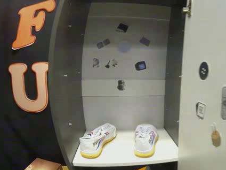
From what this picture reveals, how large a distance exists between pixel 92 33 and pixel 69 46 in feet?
0.659

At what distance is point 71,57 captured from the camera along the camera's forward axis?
608 millimetres

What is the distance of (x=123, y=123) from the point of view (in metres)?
0.749

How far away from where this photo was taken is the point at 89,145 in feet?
1.736

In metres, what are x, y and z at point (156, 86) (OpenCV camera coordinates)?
(0.182, 0.006, 0.720)

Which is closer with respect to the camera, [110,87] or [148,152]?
[148,152]

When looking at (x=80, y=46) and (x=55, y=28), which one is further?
(x=80, y=46)

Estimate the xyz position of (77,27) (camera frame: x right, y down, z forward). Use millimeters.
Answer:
(-153, -233, 616)

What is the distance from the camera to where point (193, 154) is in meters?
0.379

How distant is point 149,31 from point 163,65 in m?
0.176

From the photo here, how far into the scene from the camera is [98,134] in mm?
593

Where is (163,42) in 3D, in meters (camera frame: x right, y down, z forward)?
(0.202, -0.209, 0.707)

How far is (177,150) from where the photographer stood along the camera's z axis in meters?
0.534

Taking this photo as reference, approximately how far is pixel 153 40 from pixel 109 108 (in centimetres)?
37.7

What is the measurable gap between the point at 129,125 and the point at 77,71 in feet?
1.115

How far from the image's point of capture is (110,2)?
2.310 feet

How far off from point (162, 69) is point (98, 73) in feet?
0.880

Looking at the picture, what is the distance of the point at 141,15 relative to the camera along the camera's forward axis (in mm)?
706

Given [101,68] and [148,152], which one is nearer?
[148,152]

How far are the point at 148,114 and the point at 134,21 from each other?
462mm

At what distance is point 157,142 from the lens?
619mm
